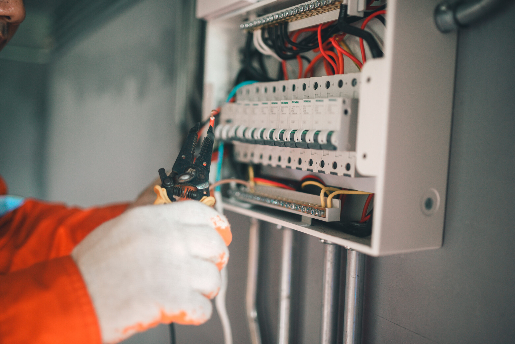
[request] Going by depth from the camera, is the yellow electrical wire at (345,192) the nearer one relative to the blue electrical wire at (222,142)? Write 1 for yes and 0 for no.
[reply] 1
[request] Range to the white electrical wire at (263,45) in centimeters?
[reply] About 42.9 centimeters from the camera.
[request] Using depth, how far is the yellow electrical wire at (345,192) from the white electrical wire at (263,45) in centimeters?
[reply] Approximately 17.7 centimeters.
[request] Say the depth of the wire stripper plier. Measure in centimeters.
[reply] Maybe 35.9 centimeters.
